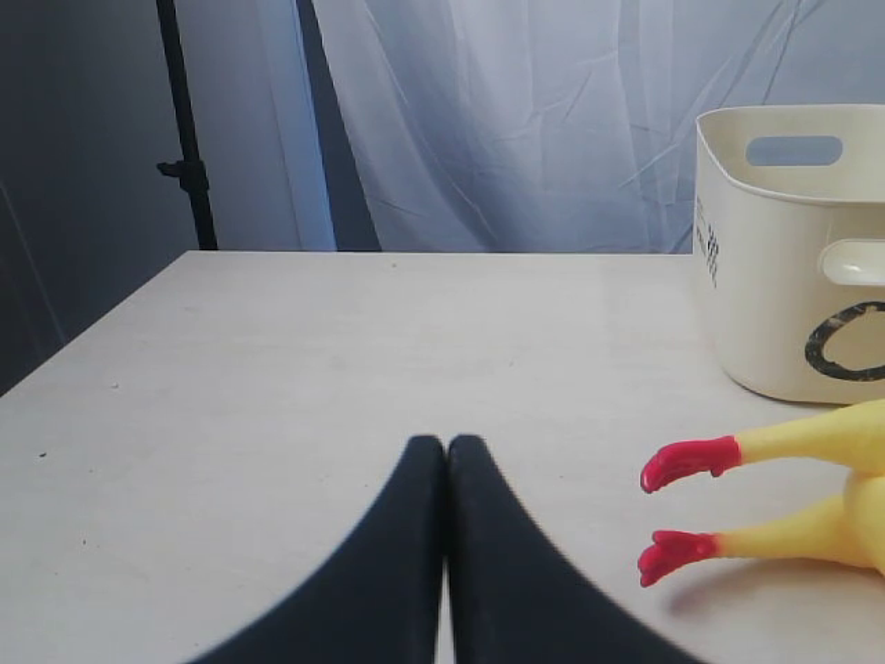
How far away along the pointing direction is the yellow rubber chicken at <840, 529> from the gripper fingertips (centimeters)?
Approximately 15.9 centimeters.
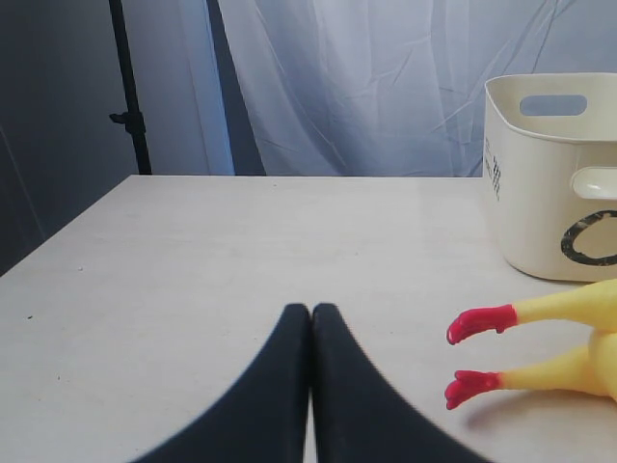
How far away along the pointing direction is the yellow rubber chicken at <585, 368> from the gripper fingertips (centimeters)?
Approximately 16.0 centimeters.
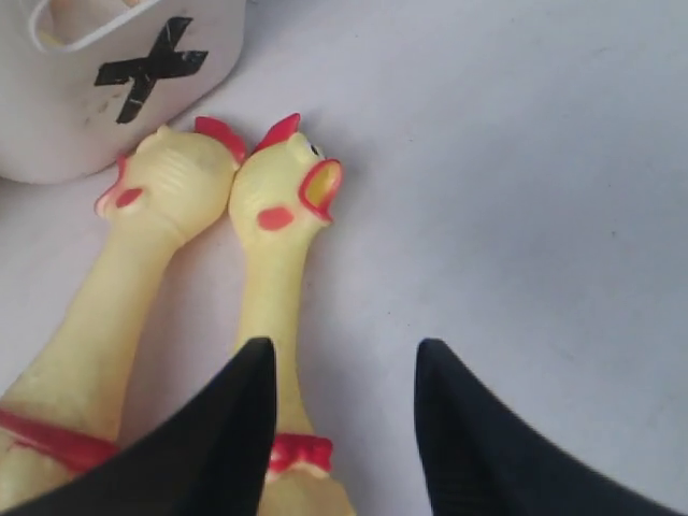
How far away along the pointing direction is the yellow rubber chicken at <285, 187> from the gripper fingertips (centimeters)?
Approximately 13.0 centimeters.
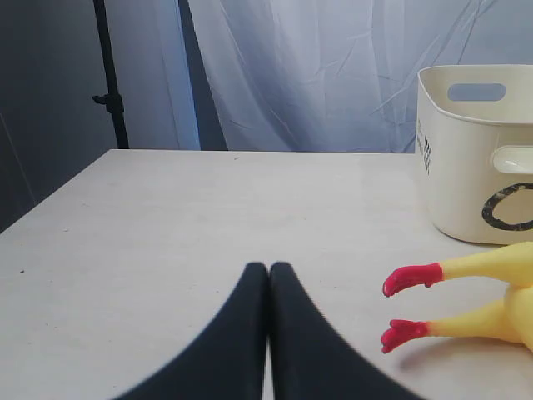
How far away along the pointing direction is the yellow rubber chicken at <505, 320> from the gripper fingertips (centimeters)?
Approximately 15.8 centimeters.
